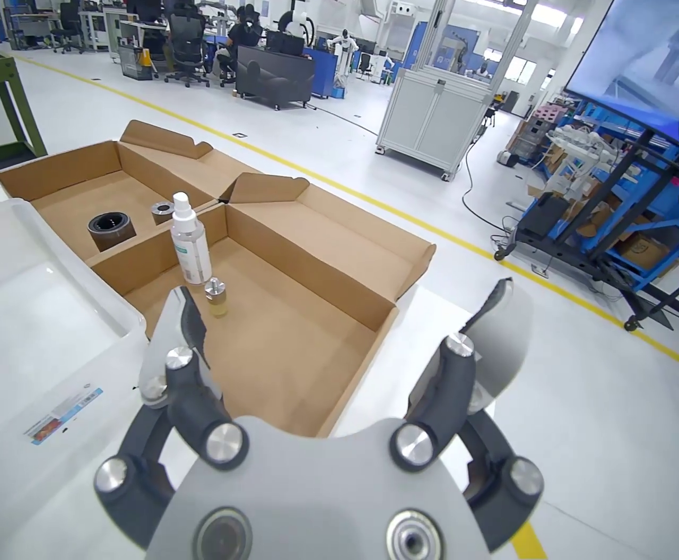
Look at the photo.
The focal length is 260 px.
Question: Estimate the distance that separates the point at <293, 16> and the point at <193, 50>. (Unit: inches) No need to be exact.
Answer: 56

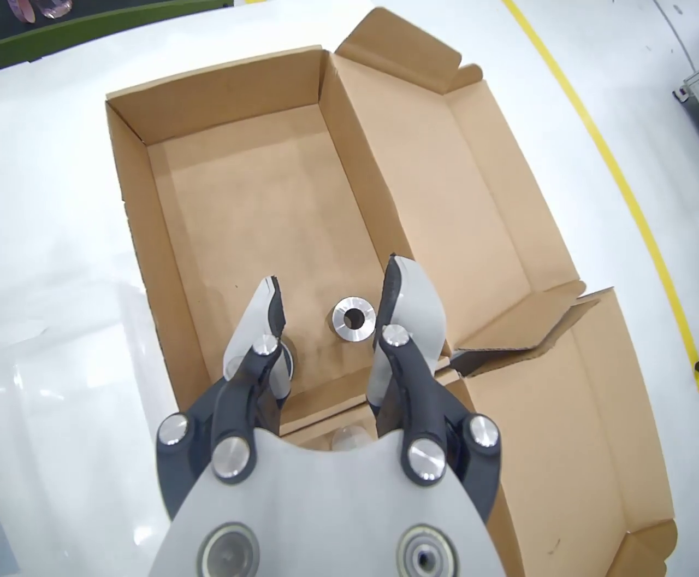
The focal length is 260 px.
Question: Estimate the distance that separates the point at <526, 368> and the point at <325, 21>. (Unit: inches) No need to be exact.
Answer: 19

